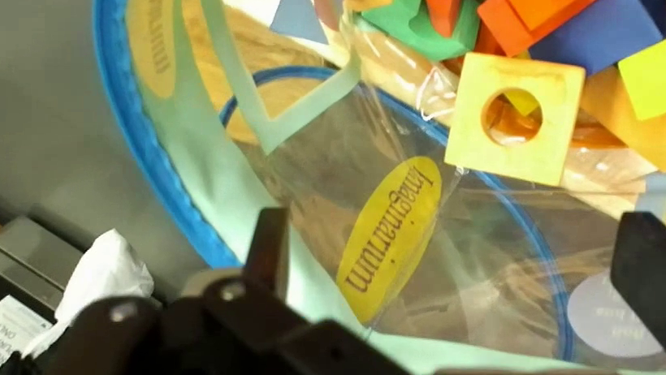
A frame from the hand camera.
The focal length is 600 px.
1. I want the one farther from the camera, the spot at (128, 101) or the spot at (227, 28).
The spot at (227, 28)
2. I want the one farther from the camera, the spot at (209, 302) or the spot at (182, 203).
The spot at (182, 203)
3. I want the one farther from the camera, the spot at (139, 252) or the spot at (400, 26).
The spot at (139, 252)
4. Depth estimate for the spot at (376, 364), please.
88 mm
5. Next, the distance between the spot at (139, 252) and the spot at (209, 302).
2429 mm
